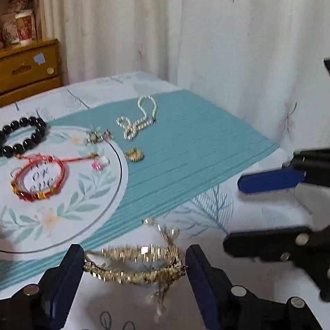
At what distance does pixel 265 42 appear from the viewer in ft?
0.924

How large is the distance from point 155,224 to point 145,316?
79 millimetres

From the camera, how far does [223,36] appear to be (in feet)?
1.055

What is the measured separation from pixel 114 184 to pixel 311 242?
179 mm

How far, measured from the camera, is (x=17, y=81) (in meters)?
0.701

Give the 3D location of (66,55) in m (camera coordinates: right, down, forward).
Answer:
(-0.374, -0.463, 0.722)

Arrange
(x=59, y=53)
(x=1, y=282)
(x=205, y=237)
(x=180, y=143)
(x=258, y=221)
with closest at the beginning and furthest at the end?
(x=1, y=282), (x=205, y=237), (x=258, y=221), (x=180, y=143), (x=59, y=53)

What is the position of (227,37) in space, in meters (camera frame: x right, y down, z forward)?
(0.116, -0.226, 0.316)

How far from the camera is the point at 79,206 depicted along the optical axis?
7.14 inches

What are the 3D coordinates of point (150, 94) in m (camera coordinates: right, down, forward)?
(-0.025, -0.136, 0.398)

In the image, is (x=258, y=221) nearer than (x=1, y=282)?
No

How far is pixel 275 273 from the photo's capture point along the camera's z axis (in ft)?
0.509

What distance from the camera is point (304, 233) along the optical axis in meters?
0.092

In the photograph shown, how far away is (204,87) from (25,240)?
1.303ft

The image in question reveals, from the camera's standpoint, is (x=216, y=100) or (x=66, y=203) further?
(x=216, y=100)

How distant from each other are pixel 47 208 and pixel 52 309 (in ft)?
0.447

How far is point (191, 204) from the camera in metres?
0.203

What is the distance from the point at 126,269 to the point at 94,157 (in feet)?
0.471

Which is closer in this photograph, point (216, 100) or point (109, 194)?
point (109, 194)

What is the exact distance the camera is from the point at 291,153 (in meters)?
0.311

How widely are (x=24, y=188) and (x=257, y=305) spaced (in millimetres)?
224

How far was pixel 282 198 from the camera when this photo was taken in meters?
0.229

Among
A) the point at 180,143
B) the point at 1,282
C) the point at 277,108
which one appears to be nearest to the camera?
the point at 1,282
